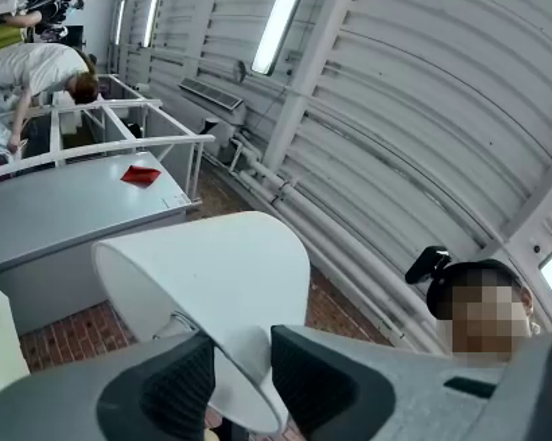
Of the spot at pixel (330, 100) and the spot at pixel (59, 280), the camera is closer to the spot at pixel (59, 280).
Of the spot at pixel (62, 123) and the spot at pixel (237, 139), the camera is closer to the spot at pixel (62, 123).
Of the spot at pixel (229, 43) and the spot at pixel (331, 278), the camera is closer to the spot at pixel (331, 278).
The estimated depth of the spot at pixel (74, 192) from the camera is 2 ft.
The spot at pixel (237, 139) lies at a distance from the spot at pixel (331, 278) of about 6 ft.
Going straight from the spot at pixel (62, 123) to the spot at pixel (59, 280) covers 5 ft.
